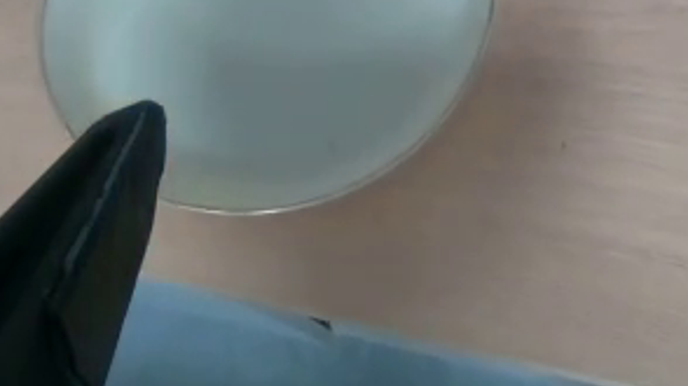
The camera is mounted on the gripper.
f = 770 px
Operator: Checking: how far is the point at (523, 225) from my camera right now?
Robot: 0.228m.
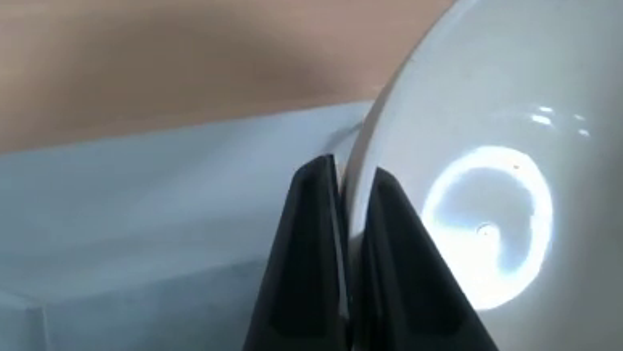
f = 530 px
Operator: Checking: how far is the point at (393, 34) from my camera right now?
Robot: 0.287m.
